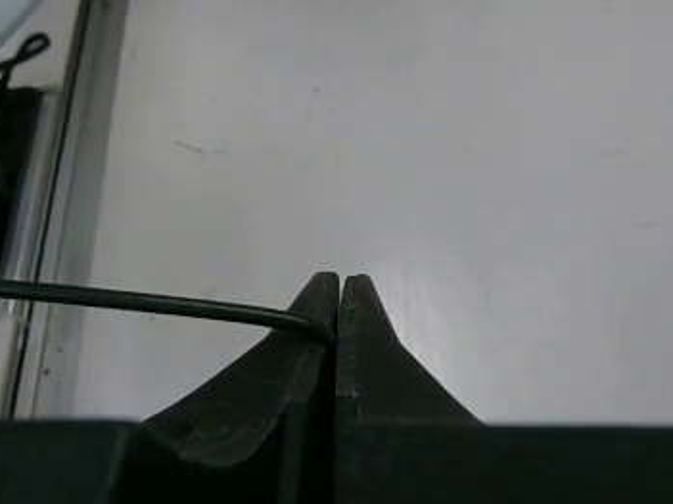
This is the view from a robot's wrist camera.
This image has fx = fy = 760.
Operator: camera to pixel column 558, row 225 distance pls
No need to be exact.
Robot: The camera is 51 centimetres from pixel column 558, row 225.
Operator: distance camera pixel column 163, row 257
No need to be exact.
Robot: That's 52 centimetres.
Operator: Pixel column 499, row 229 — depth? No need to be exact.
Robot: Looks like 51 centimetres.
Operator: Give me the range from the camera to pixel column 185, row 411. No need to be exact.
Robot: I'd say 8 centimetres.
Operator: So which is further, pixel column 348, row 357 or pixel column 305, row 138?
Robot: Pixel column 305, row 138 is deeper.
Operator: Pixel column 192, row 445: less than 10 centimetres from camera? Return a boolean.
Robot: True
